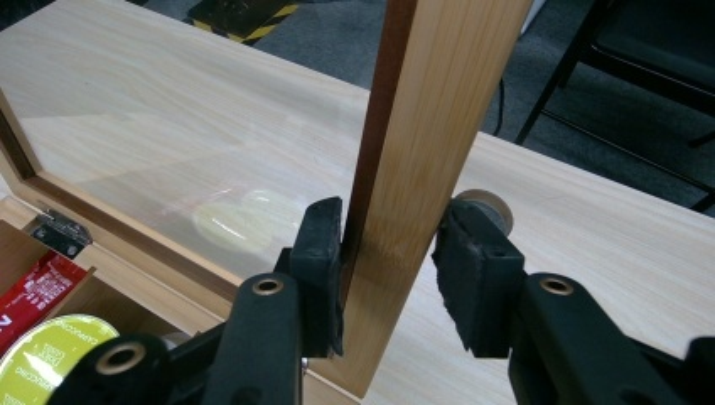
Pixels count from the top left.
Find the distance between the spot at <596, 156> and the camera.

110.9cm

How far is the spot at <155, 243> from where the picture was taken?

17.5cm

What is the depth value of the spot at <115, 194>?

29.7cm

